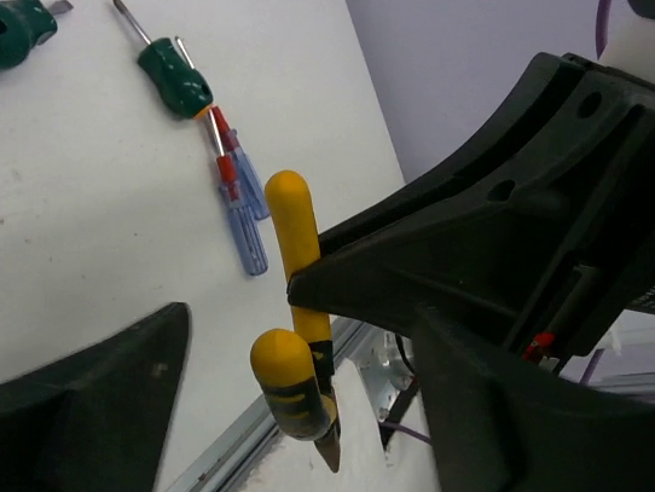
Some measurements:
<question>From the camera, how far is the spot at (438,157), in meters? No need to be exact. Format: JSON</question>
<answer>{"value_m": 0.78}</answer>
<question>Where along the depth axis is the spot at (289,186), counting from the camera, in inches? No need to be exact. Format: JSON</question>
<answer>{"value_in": 6}</answer>
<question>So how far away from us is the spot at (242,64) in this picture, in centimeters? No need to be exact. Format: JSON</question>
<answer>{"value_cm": 46}</answer>
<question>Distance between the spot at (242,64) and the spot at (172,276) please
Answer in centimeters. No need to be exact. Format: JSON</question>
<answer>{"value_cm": 24}</answer>
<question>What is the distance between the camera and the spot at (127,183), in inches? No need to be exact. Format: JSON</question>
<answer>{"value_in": 12}</answer>
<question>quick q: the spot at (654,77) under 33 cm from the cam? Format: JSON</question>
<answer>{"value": true}</answer>
